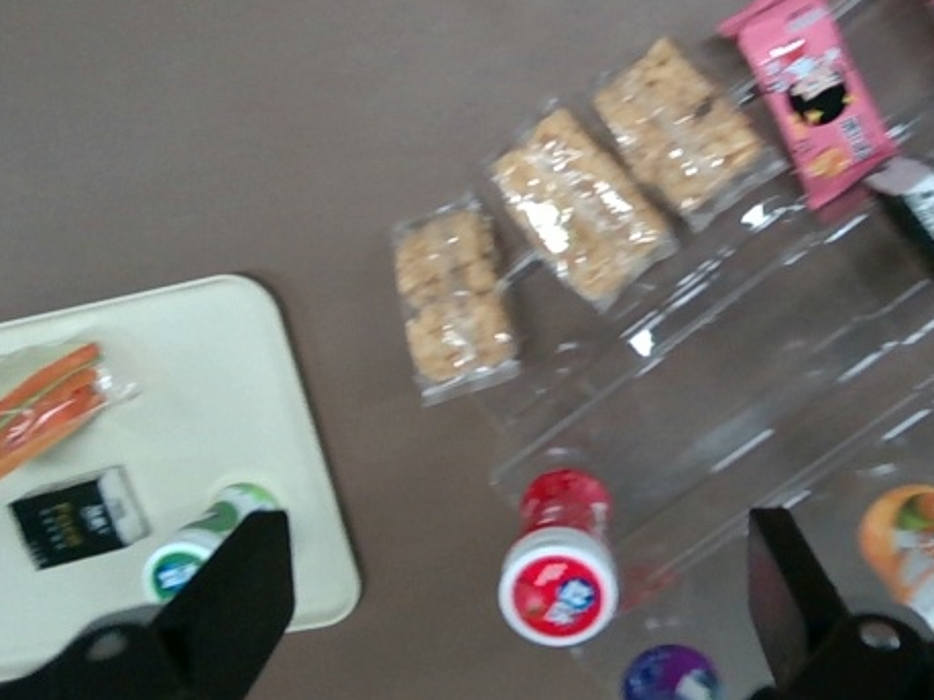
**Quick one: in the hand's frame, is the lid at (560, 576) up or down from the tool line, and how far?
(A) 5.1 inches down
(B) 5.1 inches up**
(A) 5.1 inches down

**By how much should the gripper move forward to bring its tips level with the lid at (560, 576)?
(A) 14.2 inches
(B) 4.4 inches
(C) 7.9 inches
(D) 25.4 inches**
(C) 7.9 inches

